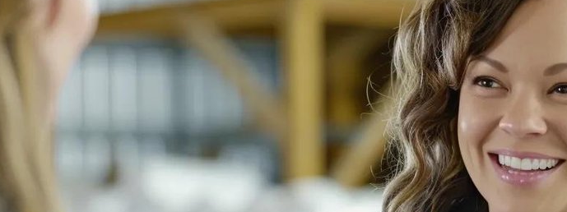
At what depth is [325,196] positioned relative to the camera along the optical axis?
421cm

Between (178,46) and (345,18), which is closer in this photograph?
(345,18)

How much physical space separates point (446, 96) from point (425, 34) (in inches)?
2.3

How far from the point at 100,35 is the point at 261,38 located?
1.73 m

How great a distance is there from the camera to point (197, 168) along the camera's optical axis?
5.58 metres

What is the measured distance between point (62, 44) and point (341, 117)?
861 centimetres

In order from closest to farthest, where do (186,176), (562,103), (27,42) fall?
(27,42) → (562,103) → (186,176)

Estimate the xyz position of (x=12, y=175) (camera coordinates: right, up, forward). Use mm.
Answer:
(-127, -33, 674)

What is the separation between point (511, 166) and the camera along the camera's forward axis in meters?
1.15

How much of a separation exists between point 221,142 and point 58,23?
30.2ft

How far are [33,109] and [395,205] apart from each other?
27.2 inches

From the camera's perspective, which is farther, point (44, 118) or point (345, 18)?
point (345, 18)

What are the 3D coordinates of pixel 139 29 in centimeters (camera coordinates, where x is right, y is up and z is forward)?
(-77, 41, 765)

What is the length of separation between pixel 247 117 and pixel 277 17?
9.13ft

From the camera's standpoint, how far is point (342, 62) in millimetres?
8870

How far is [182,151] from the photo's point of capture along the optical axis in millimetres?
9886

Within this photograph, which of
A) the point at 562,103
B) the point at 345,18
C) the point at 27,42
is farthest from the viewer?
the point at 345,18

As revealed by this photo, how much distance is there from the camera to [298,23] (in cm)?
612

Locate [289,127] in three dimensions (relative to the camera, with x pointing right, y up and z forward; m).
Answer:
(0.03, -0.10, 6.26)

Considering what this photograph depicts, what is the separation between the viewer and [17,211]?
676 mm

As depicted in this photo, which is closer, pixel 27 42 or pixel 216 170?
pixel 27 42

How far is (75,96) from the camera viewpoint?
9.56m

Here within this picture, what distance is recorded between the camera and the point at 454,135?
4.17 ft
